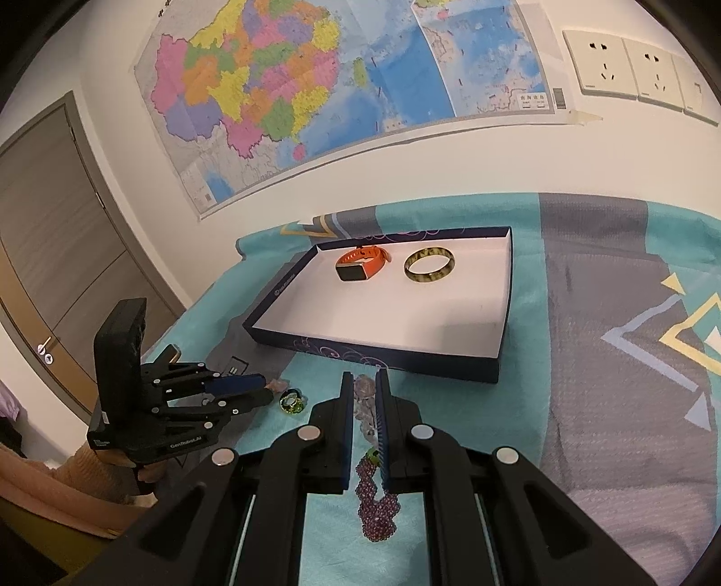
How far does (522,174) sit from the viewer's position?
0.29 meters

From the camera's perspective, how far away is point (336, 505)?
16.0 centimetres

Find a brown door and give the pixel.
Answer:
[59,253]

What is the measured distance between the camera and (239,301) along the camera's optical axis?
0.46 metres

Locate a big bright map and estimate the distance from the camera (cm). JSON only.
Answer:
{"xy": [316, 86], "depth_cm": 31.8}

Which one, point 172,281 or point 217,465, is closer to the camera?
point 217,465

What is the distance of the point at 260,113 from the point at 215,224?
0.42m

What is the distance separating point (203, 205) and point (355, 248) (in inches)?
22.81

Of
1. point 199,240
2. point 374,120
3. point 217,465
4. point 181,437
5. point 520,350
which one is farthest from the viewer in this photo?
point 199,240

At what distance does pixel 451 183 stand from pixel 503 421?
1.060ft

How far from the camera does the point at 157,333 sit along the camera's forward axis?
1.20 m

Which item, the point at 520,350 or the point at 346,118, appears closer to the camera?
the point at 520,350

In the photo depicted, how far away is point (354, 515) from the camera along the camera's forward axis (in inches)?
5.91

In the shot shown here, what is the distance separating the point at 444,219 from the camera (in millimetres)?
374

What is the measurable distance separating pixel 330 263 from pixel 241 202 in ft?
1.17

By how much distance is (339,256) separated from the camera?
419 millimetres

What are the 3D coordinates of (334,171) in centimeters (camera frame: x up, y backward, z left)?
(24.1, -42.7, 4.9)

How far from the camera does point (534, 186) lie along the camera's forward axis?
0.29m

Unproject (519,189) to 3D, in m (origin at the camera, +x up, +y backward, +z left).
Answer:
(0.166, -0.304, -0.212)
